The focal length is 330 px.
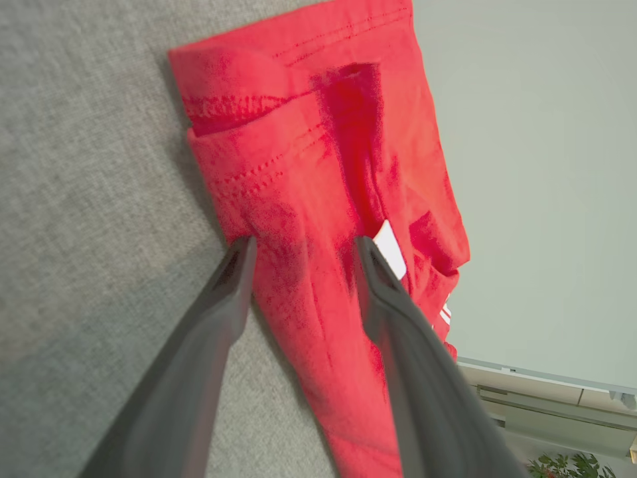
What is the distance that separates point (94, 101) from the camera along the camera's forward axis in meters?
0.07

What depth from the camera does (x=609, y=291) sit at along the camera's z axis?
1.994 ft

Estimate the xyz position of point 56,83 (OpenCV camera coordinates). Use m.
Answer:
(-0.055, -0.033, 0.062)

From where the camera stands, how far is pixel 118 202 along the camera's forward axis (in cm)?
7.5

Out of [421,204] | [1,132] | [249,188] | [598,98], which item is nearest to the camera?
[1,132]

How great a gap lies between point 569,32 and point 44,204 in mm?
623

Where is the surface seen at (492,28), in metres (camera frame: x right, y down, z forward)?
(0.259, -0.313, 0.480)

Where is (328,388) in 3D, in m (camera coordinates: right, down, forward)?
(0.004, 0.058, 0.128)

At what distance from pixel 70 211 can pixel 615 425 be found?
9.601 ft

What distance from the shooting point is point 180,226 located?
0.09m

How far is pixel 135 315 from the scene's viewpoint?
80 mm

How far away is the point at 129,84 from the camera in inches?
2.90

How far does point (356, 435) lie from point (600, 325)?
2.372ft

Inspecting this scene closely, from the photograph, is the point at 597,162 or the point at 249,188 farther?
the point at 597,162

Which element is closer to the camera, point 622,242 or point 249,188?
point 249,188

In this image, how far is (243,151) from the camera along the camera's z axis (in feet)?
0.28

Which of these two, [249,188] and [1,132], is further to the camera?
[249,188]

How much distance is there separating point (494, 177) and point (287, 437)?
59.0 cm

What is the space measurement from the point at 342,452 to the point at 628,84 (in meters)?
0.60

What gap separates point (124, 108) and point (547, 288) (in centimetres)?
76.9

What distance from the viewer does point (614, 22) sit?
1.379ft

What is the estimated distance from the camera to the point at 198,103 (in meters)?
0.08

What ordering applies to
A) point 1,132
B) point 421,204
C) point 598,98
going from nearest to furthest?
point 1,132 < point 421,204 < point 598,98
